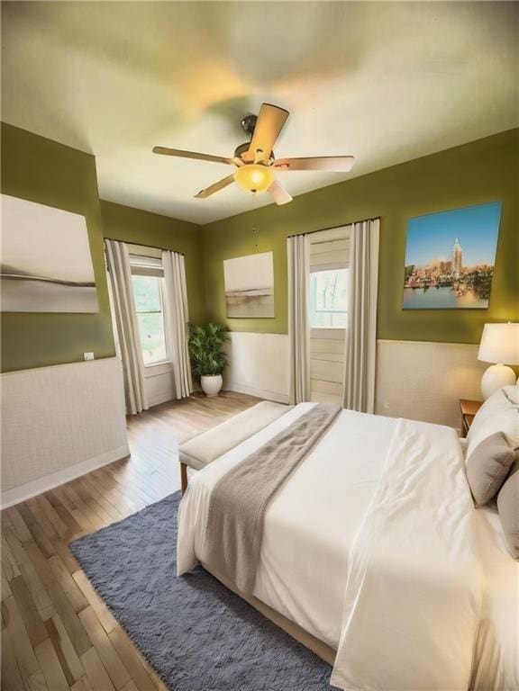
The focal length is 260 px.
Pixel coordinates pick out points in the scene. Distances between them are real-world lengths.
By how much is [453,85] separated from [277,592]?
9.87 ft

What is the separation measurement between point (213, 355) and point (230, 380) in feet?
1.85

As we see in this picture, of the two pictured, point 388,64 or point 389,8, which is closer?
point 389,8

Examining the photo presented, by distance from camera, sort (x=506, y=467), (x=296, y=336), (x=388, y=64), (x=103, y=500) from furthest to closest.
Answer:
(x=296, y=336)
(x=103, y=500)
(x=388, y=64)
(x=506, y=467)

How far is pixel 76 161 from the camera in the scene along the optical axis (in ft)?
7.37

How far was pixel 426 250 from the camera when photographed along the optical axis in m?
2.61

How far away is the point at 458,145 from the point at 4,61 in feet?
10.9

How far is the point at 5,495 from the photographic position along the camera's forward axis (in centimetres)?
197

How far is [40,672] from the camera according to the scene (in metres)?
1.07

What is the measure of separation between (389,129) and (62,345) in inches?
128

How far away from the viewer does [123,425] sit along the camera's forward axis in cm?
266

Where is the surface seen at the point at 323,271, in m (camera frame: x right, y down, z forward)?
(0.82, -0.96, 3.38)

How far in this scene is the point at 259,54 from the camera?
1.43m

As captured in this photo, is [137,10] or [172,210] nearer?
[137,10]

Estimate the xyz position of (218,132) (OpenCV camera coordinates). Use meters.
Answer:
(-0.32, -1.68, 2.06)

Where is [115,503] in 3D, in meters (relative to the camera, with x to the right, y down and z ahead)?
(-1.11, 1.22, 2.03)

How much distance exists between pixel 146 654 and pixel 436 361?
299 cm

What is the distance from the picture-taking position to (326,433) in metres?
1.85

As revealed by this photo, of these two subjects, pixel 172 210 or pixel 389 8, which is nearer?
pixel 389 8

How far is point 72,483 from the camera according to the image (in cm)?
225

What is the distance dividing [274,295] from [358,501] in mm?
3025

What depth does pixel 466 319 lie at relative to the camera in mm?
2494

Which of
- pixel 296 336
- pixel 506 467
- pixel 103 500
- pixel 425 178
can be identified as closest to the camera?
pixel 506 467
